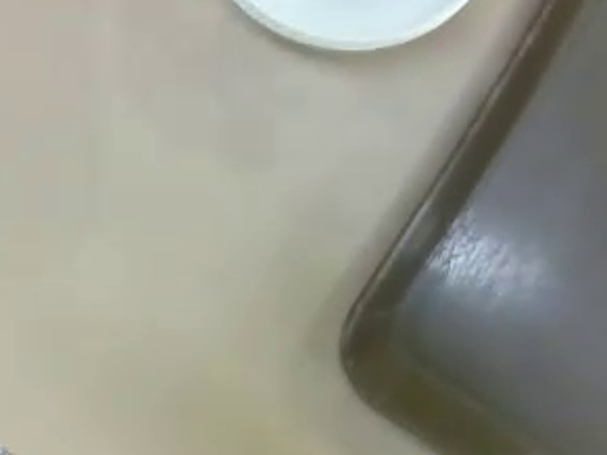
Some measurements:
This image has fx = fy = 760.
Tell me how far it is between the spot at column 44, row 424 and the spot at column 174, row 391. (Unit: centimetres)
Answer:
approx. 6.5 centimetres
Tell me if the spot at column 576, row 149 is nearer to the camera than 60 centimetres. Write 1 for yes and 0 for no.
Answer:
1
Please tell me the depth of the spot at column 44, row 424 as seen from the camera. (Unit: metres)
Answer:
approx. 0.325 metres
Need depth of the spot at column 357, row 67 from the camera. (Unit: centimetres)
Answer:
approx. 31.3 centimetres
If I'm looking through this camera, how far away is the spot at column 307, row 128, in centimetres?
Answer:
approx. 31.5 centimetres
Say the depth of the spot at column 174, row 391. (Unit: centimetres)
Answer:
approx. 32.3 centimetres
